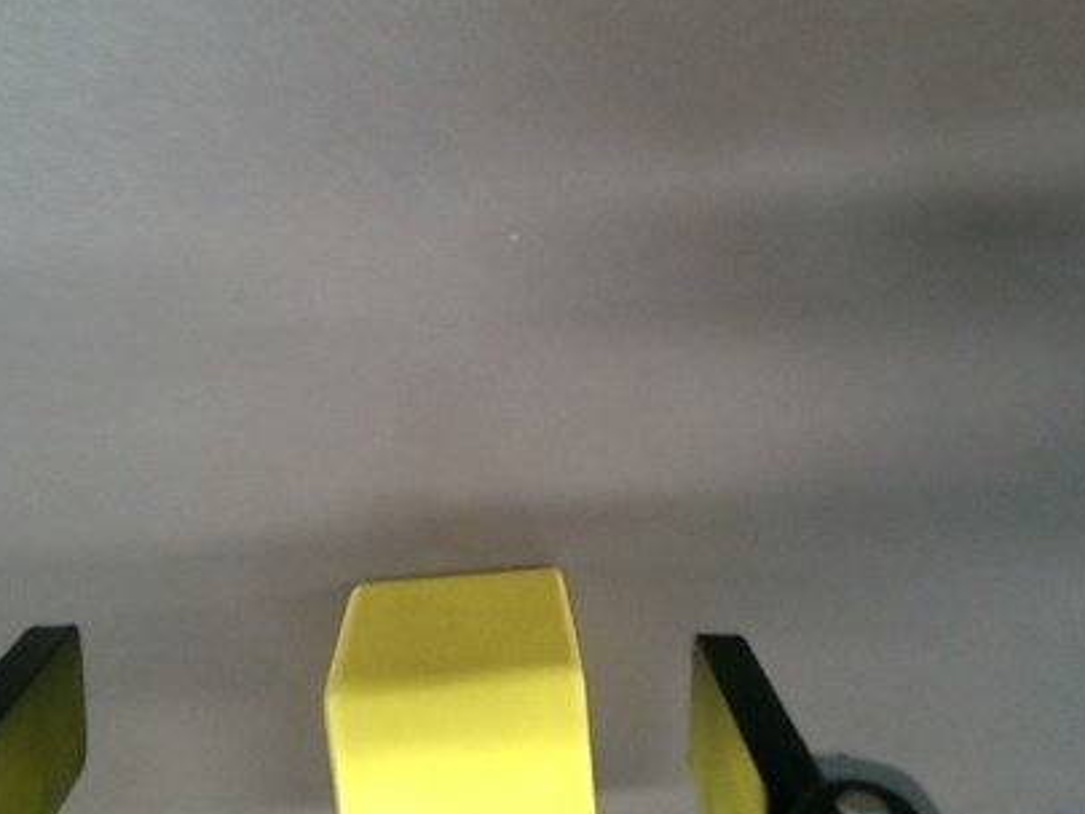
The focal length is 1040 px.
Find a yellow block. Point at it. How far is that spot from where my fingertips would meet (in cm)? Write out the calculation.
Where the fingertips would meet: at (396, 659), depth ≈ 16.4 cm
Yellow block: at (462, 735), depth ≈ 19.5 cm
Forward = object depth - fingertip depth = 19.5 - 16.4 = 3.1 cm
Right of the fingertips ≈ 1.0 cm
Down from the fingertips ≈ 2.6 cm
Straight-line distance = √(forward² + right² + down²) = √(3.1² + 1.0² + 2.6²) = 4.2 cm
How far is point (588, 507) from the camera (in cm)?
24.2
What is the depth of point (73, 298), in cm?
23.6
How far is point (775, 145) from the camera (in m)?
0.230
